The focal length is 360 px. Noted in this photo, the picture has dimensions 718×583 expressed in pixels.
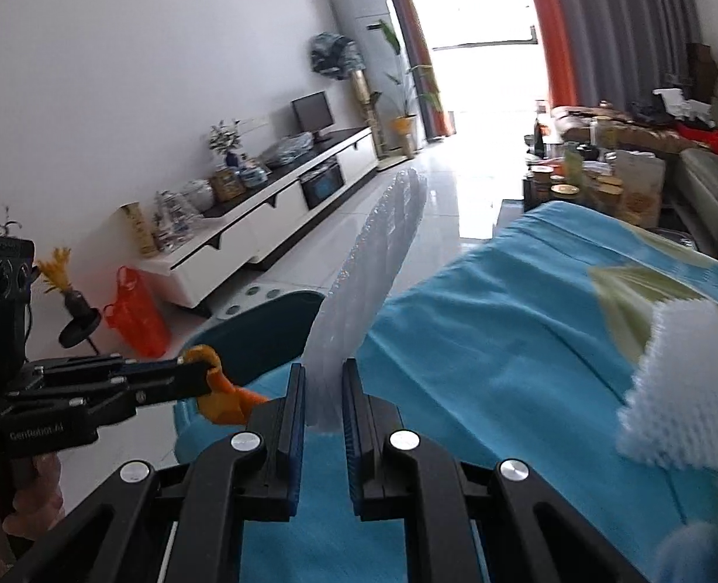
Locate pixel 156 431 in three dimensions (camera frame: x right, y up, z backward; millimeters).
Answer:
(-689, -494, -1034)

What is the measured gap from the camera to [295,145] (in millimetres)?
2054

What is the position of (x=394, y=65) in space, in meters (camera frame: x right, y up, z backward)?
(0.334, 1.835, -2.513)

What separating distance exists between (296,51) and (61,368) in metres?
2.67

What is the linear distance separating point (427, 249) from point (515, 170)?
1188mm

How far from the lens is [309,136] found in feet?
7.12

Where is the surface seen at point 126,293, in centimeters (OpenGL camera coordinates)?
(-95.8, -1.2, -126.7)

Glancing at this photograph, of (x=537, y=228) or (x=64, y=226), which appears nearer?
(x=537, y=228)

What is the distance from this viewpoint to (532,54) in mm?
2504

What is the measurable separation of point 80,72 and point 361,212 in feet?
5.65

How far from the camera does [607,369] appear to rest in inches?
6.69

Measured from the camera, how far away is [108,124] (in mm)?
1171

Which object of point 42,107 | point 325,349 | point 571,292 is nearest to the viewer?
point 325,349

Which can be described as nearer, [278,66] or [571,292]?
[571,292]

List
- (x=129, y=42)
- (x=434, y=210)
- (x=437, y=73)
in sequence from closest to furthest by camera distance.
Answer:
(x=129, y=42), (x=434, y=210), (x=437, y=73)

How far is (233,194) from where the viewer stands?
1.67 m

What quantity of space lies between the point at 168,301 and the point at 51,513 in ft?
4.97

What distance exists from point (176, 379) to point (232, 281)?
1.66 meters

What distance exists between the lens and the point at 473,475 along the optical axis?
0.08 m

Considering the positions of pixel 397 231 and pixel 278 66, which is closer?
pixel 397 231

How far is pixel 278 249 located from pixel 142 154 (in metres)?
0.85

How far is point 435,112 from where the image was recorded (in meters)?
2.94

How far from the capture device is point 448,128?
3072mm
